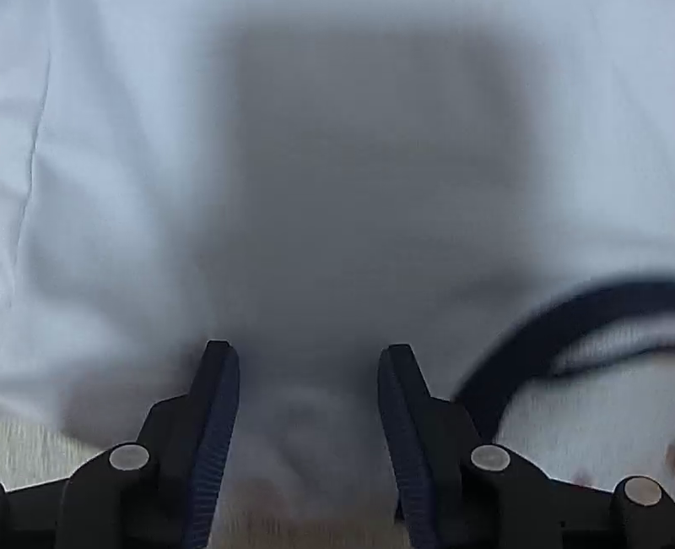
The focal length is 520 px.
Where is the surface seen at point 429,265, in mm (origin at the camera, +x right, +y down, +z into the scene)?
(25, -2, 138)

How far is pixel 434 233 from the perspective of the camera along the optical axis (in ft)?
0.452

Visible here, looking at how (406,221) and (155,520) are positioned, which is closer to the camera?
(155,520)

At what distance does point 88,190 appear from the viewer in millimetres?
129

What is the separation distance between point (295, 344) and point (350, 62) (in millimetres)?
79

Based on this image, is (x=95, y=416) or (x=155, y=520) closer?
(x=155, y=520)

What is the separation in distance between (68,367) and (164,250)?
4.4cm

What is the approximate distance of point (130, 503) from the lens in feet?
0.234

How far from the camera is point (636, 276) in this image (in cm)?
14.5

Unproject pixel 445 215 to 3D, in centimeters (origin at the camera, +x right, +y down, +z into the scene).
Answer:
(2.9, -1.6, 13.8)

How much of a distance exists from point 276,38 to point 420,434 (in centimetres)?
11.1

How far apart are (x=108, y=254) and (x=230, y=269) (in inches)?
1.33

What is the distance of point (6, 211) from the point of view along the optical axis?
12.8 cm

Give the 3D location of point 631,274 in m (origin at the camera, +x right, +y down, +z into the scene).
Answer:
(0.092, 0.002, 0.145)

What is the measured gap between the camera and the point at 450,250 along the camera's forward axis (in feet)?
0.454

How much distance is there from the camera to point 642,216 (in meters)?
0.146

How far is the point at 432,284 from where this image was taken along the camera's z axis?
0.138m

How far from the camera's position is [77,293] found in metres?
0.129

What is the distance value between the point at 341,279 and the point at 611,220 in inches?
3.37

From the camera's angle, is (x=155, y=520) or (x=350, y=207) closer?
(x=155, y=520)
